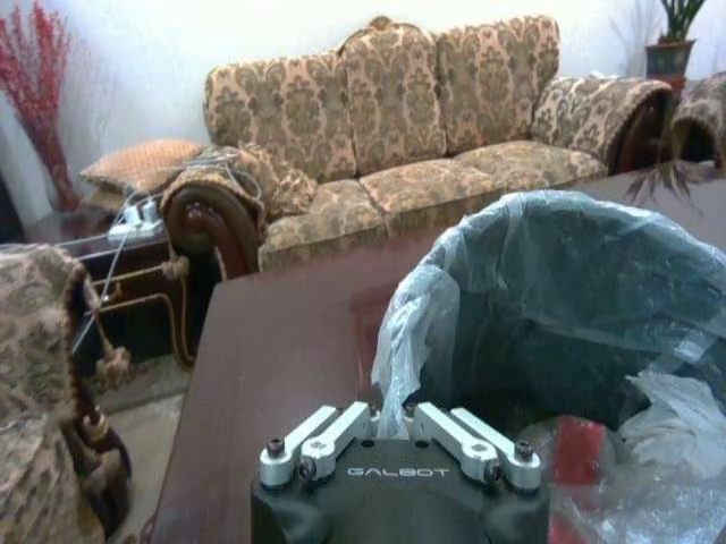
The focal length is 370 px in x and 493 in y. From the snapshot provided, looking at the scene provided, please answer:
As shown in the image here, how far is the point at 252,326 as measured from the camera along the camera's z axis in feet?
2.969

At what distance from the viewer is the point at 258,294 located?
1035 millimetres

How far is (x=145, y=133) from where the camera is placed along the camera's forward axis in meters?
2.141

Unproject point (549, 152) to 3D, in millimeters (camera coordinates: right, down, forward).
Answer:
(928, -464, 1867)

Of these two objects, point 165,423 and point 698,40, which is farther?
point 698,40

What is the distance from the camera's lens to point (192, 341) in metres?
1.698

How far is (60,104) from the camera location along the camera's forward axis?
2.020 meters

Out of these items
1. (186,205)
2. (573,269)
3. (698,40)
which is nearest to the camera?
(573,269)

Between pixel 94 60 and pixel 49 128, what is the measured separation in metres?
0.360

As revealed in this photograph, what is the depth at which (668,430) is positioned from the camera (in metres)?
0.225

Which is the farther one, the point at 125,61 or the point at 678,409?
the point at 125,61

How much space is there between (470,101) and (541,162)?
564 mm

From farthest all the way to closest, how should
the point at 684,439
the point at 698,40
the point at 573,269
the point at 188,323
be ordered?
the point at 698,40
the point at 188,323
the point at 573,269
the point at 684,439

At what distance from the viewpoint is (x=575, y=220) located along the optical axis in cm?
26.1

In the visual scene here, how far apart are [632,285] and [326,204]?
4.961ft

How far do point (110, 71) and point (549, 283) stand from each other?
248.0 centimetres

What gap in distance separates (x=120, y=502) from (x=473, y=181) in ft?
5.223

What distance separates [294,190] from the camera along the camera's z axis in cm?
168.9

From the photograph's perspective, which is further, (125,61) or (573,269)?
(125,61)

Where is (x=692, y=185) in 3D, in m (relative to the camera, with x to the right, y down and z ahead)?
(1.058, -0.215, 1.190)

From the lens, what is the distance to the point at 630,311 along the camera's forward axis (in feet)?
0.859

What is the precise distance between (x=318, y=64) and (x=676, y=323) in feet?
6.592

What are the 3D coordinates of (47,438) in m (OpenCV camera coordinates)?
(-0.721, 0.278, 0.830)
